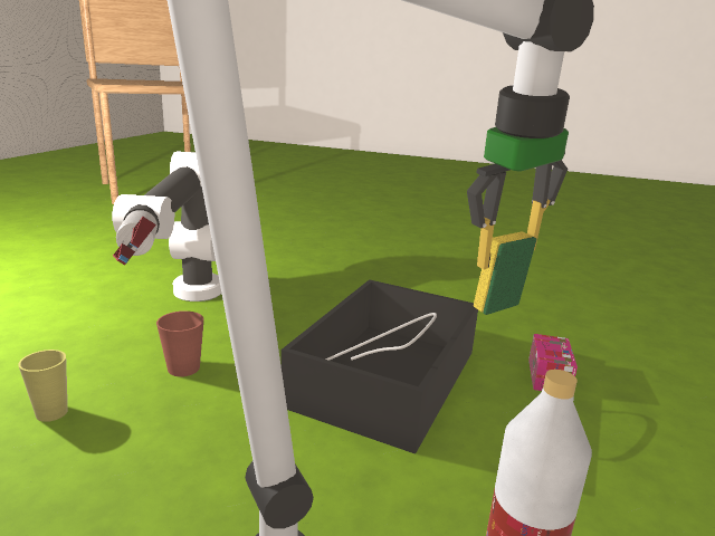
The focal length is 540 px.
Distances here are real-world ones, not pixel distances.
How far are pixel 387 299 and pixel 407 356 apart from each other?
0.481ft

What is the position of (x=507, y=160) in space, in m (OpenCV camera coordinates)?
(0.162, -0.116, 0.587)

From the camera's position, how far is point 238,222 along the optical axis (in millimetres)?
473

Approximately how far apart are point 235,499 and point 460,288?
37.51 inches

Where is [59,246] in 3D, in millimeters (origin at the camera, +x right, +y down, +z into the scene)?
(-939, -69, 1713)

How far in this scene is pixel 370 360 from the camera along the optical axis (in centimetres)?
115.7

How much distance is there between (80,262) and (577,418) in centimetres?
147.6

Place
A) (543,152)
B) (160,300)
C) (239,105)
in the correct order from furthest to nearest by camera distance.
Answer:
(160,300) → (543,152) → (239,105)

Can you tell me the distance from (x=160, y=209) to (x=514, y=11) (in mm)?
909

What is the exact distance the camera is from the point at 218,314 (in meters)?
1.328

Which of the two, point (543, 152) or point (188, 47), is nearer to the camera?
point (188, 47)

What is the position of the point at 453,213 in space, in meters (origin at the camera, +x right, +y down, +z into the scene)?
(0.411, -0.233, 2.339)

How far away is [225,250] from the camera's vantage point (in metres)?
0.484

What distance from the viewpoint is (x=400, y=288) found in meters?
1.231

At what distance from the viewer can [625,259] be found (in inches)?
74.16

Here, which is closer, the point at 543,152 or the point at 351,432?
the point at 543,152

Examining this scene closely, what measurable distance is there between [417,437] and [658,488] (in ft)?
1.248

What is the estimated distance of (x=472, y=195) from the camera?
597 millimetres

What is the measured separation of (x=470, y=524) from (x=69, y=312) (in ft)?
3.390

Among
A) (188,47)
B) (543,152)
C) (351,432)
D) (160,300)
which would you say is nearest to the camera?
(188,47)

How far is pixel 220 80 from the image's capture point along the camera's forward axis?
1.397 feet

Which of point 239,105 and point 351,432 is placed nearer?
point 239,105

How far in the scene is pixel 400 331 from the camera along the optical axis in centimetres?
126.5
